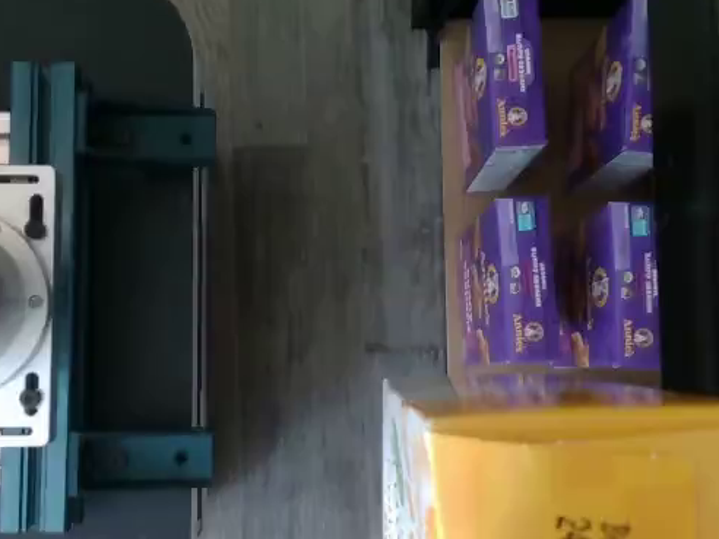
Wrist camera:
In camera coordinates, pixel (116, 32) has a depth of 27 in.
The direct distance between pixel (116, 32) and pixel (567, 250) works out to 18 in.
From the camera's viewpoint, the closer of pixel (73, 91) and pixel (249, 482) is pixel (73, 91).
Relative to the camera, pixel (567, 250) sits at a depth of 34 in.
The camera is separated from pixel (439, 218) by 40 in.
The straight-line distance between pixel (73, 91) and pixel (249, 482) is 20 in.
